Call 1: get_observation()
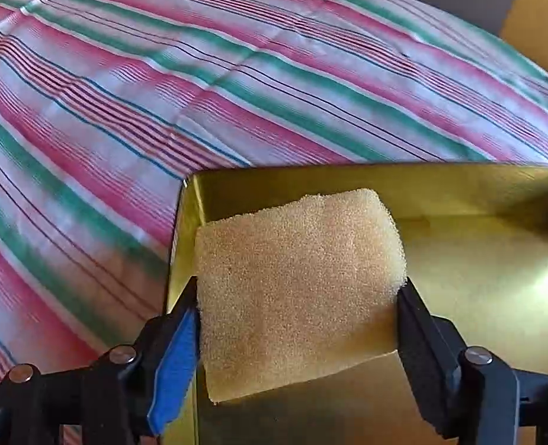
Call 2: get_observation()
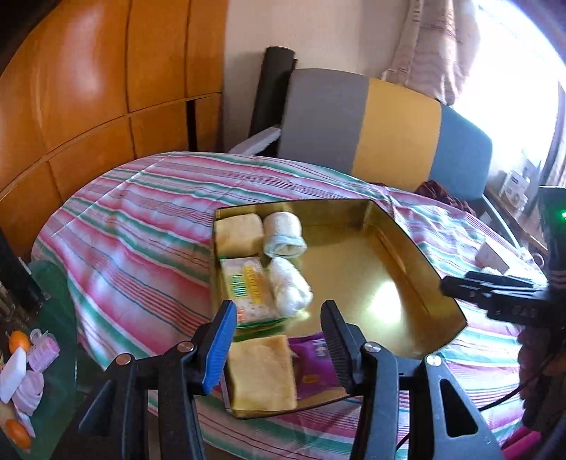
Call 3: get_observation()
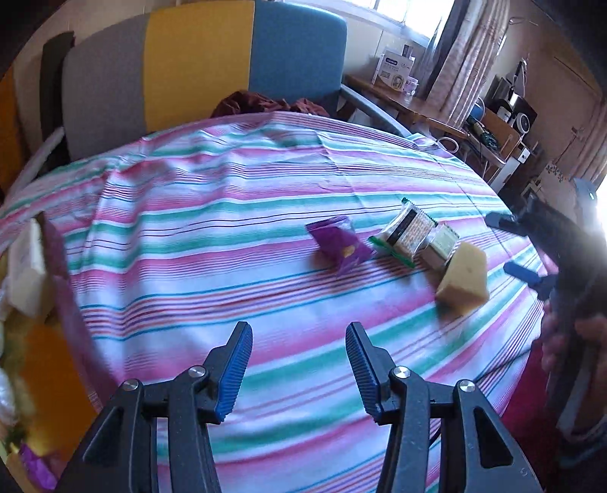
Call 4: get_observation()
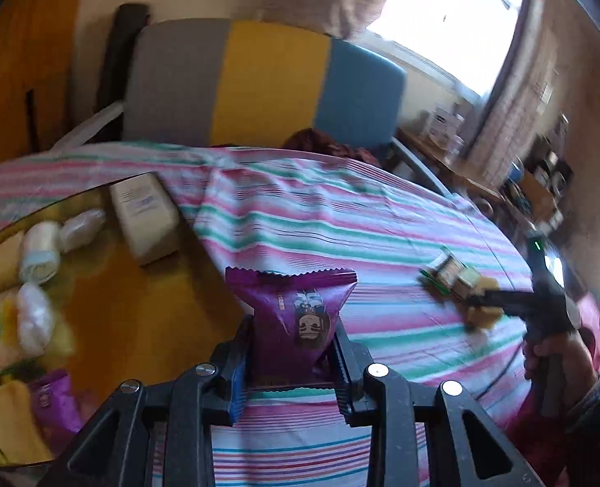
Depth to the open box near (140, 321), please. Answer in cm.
19.3cm

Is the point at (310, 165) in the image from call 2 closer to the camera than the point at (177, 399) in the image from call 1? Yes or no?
no

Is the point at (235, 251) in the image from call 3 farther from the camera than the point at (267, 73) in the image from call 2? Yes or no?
no

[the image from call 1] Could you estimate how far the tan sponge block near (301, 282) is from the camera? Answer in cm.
11.1cm

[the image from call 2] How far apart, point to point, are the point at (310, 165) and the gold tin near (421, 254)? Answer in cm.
36.9cm

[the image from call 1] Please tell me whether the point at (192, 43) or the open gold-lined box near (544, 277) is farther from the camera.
the point at (192, 43)

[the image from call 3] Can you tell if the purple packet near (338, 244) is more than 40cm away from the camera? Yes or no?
no

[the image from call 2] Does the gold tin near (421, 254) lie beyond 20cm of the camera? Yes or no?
yes

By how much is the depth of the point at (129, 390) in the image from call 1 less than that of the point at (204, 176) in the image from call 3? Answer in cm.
20.1cm

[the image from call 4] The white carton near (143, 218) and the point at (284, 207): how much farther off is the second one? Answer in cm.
17.0cm

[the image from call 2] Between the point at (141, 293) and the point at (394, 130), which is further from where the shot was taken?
the point at (394, 130)

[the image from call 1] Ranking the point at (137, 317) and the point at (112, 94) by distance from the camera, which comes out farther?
the point at (112, 94)

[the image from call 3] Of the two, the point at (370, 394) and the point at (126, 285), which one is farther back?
the point at (126, 285)

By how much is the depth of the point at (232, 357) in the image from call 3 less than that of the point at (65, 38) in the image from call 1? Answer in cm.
19.9cm

